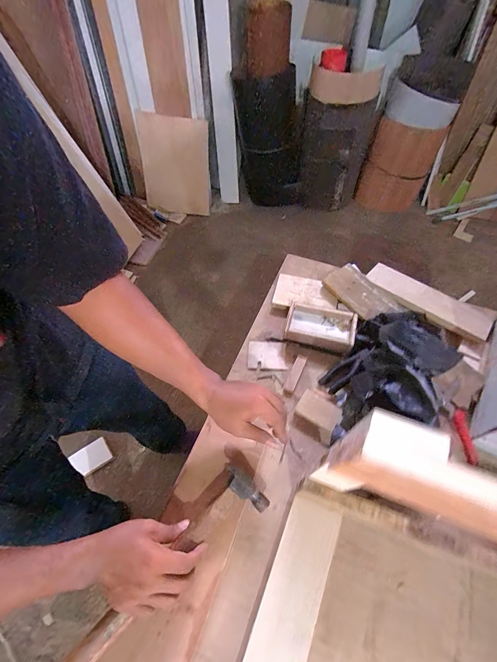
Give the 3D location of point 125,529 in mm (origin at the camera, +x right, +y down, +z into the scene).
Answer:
(-161, 263, 376)

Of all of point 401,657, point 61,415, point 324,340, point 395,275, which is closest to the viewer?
point 401,657

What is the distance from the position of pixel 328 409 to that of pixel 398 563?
0.840 ft

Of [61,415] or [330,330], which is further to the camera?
[330,330]

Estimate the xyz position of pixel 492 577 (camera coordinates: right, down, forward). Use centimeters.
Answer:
(35.5, 36.1, 37.4)

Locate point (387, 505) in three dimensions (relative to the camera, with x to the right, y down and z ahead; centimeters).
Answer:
(18.8, 23.7, 36.4)

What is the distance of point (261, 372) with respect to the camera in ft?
1.96

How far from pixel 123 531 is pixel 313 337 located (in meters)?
0.45

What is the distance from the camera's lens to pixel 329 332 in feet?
2.03

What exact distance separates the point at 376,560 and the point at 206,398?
36.4cm

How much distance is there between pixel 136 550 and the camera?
35.7cm

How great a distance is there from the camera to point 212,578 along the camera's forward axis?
40.4 centimetres

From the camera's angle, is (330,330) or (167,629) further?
(330,330)

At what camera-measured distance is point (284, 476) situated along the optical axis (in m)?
0.49

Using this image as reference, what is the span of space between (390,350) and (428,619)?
398 millimetres

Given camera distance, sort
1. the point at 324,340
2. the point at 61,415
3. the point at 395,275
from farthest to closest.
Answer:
the point at 395,275
the point at 324,340
the point at 61,415

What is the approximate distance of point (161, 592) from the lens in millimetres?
350

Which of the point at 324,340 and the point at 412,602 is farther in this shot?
the point at 324,340

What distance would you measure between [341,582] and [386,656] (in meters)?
0.10

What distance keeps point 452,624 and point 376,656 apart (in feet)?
0.39

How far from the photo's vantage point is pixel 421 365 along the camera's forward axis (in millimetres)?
465

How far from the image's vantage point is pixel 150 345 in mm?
435

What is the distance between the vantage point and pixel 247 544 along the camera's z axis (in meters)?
0.44
